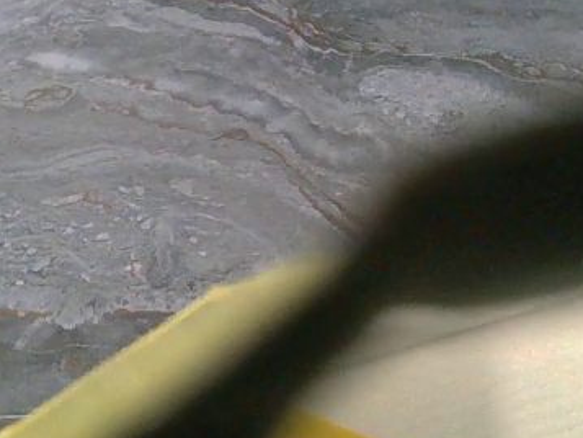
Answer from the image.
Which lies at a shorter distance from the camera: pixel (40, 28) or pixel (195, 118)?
Pixel (195, 118)
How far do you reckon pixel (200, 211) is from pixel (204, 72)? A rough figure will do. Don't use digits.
Eight centimetres
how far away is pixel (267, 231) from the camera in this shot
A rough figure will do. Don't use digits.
Twenty-two centimetres
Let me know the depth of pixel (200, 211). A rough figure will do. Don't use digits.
Twenty-two centimetres
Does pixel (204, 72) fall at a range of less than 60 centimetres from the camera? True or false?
True
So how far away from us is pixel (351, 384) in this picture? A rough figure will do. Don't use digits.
Eighteen centimetres
